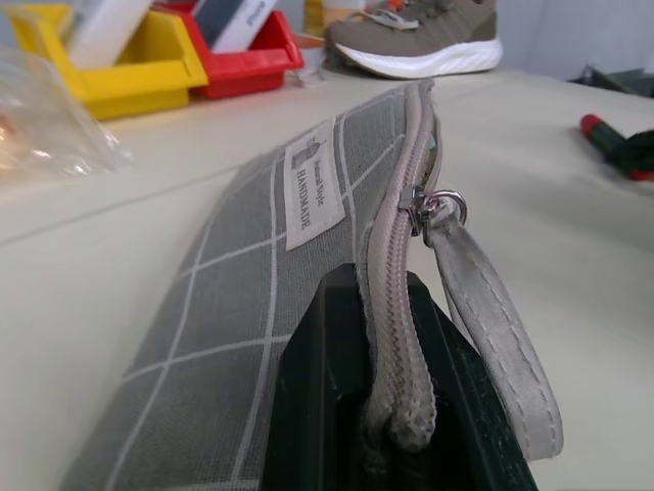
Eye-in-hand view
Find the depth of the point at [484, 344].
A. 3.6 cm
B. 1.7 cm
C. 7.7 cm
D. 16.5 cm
C. 7.7 cm
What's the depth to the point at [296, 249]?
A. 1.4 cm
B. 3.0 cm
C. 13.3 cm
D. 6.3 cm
C. 13.3 cm
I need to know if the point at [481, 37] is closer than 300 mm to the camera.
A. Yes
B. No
B. No
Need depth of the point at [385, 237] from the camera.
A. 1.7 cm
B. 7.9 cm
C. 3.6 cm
B. 7.9 cm
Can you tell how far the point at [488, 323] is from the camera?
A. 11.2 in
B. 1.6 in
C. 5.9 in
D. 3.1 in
D. 3.1 in
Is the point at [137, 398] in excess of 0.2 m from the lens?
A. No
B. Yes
A. No
